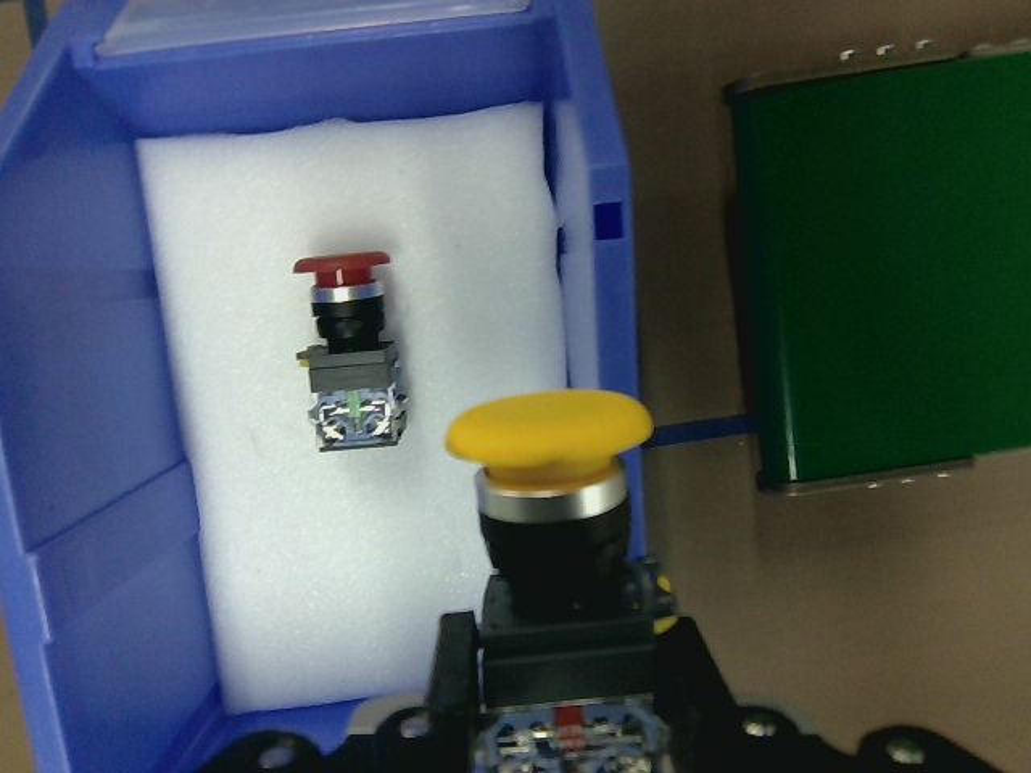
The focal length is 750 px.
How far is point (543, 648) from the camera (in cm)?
13.8
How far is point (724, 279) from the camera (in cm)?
35.4
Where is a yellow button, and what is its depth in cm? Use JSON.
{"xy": [559, 438], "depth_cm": 13.7}
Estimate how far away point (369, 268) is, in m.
0.301
